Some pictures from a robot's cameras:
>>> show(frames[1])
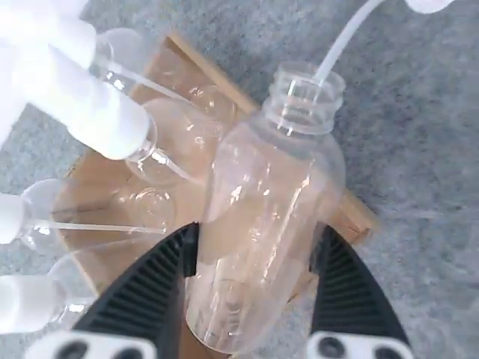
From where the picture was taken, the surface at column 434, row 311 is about 18 cm away.
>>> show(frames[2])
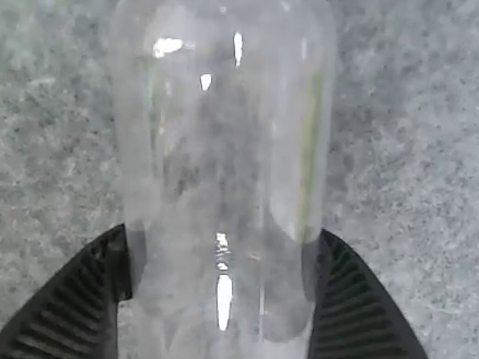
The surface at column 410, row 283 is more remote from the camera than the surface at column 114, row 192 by 2 cm.
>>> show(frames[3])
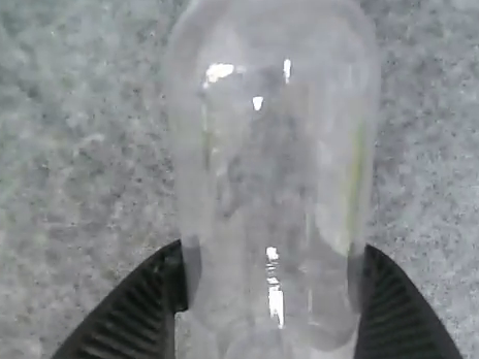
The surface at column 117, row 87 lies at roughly 14 cm from the camera.
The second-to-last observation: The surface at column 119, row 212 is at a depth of 14 cm.
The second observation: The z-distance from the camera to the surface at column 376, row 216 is 15 cm.
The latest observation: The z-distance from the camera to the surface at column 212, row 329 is 14 cm.
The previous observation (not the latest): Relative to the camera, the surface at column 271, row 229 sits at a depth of 13 cm.
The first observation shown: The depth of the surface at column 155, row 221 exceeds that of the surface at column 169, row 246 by 15 cm.
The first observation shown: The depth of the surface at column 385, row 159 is 19 cm.
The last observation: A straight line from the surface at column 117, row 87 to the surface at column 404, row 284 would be 10 cm long.
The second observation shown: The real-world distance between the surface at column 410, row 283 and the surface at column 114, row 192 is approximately 9 cm.
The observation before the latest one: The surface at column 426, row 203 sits 15 cm from the camera.
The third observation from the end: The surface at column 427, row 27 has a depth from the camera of 18 cm.
